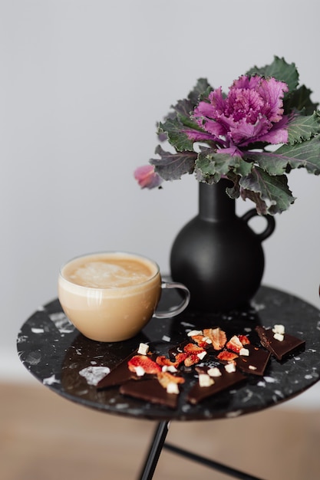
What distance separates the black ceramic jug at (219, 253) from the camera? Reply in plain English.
The camera sees the black ceramic jug at (219, 253) at a depth of 938 millimeters.
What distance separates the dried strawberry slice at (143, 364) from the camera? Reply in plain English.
The camera sees the dried strawberry slice at (143, 364) at a depth of 849 millimeters.
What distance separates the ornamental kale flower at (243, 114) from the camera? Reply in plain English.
The camera sees the ornamental kale flower at (243, 114) at a depth of 872 millimeters.
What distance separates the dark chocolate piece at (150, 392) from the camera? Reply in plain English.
The camera sees the dark chocolate piece at (150, 392) at a depth of 804 millimeters.
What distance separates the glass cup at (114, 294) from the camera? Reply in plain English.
The camera sees the glass cup at (114, 294) at a depth of 874 millimeters.
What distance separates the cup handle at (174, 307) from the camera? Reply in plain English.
The camera sees the cup handle at (174, 307) at a depth of 989 millimeters.
